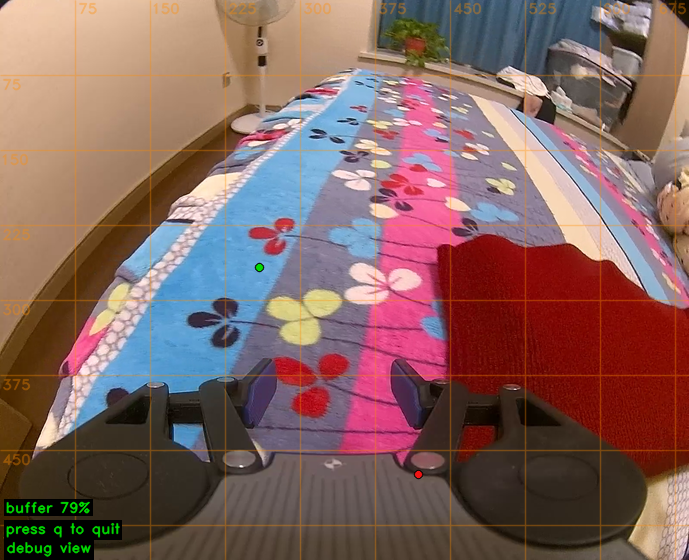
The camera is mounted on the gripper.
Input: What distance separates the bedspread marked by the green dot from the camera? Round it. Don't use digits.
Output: thirty-three centimetres
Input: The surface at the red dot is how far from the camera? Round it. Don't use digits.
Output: six centimetres
